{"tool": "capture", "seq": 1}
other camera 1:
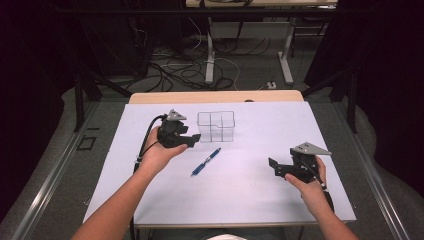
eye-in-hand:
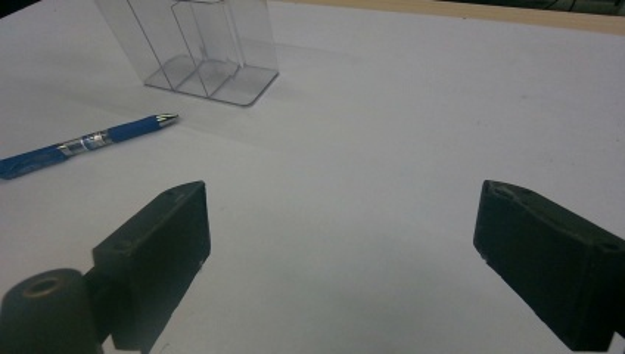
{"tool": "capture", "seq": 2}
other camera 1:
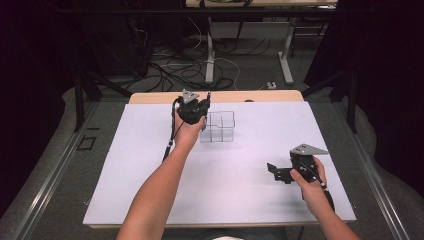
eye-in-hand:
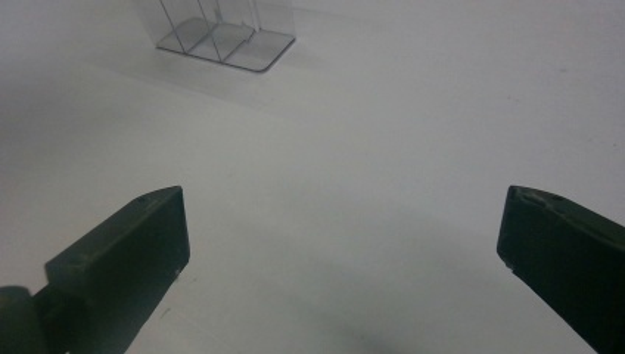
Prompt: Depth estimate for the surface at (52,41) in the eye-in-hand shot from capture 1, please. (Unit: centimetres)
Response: 39.4 centimetres

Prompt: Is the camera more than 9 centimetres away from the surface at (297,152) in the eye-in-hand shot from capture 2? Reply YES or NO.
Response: YES

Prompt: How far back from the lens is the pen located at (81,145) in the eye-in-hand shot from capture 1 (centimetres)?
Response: 24.8 centimetres

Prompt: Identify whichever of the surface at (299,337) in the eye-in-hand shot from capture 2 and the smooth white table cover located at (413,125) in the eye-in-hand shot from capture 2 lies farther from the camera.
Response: the smooth white table cover located at (413,125) in the eye-in-hand shot from capture 2

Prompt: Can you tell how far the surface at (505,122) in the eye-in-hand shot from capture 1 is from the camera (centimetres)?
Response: 23.2 centimetres

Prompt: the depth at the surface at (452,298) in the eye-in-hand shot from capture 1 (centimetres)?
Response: 15.8 centimetres

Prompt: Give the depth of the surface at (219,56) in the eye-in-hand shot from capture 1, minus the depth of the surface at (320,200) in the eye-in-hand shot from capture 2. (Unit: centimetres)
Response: 5.8 centimetres

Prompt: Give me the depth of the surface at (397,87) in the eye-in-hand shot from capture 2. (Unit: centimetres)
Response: 23.2 centimetres

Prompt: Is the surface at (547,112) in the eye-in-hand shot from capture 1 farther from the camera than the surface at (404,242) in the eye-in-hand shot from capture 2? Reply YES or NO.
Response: YES

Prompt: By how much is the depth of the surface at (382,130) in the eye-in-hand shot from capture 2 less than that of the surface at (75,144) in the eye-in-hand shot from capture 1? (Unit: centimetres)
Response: 3.9 centimetres

